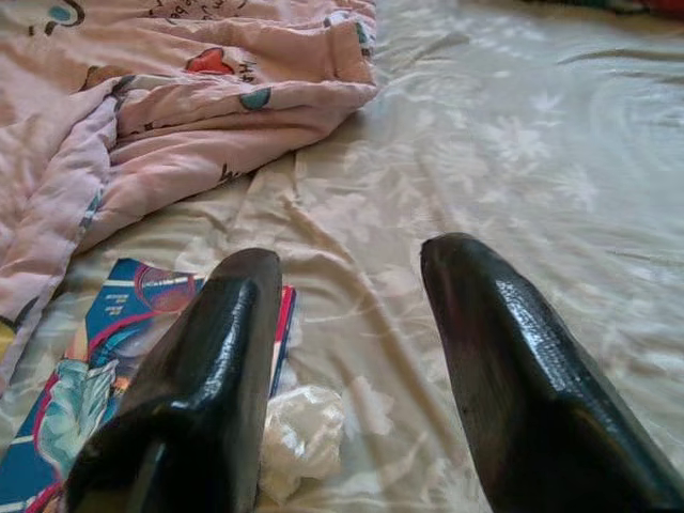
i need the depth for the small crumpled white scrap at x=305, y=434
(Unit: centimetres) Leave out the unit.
26.3
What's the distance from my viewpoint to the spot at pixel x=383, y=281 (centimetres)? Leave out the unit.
37.6
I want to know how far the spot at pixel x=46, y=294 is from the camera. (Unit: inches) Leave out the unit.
12.8
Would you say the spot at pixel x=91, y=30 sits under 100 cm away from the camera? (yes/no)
yes
